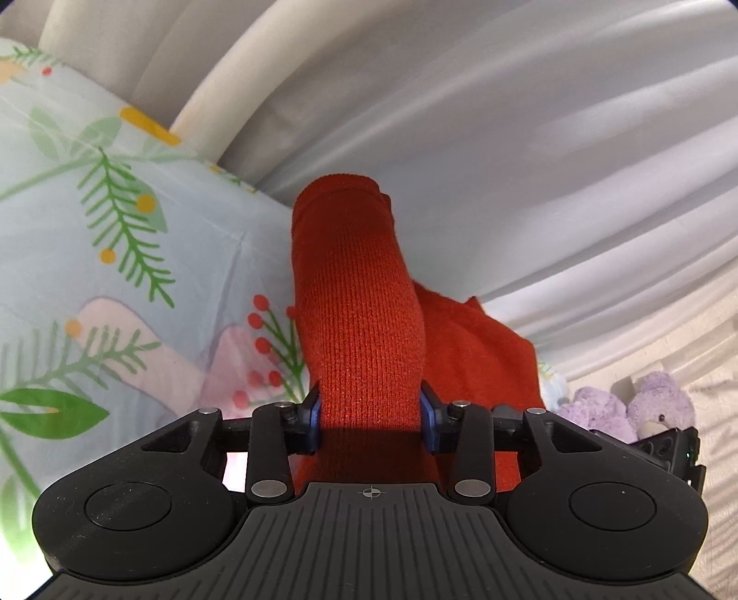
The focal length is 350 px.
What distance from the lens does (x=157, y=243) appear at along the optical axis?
185 millimetres

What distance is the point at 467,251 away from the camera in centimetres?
45.1

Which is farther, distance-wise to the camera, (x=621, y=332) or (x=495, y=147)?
(x=621, y=332)

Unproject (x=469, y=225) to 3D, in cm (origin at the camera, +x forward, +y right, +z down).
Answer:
(41.0, 11.9, -9.9)

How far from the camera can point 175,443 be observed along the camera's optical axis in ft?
0.258

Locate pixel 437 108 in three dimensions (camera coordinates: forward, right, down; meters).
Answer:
(0.277, 0.059, -0.179)

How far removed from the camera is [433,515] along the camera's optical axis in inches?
2.13

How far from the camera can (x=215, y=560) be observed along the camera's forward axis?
0.040m

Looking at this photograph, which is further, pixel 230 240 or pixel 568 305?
pixel 568 305

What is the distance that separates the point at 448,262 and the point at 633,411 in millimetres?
516

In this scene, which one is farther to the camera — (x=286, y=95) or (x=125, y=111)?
(x=286, y=95)

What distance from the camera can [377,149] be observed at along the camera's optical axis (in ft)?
1.036

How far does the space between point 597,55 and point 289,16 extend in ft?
0.900

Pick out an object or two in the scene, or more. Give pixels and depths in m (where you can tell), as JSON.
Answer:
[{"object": "red knit garment", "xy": [355, 295]}, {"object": "purple plush toy", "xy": [646, 406], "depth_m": 0.521}]

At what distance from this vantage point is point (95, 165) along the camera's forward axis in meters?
0.159

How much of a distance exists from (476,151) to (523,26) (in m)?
0.142

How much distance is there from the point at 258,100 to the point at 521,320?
20.31 inches

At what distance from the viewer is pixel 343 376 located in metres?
0.123
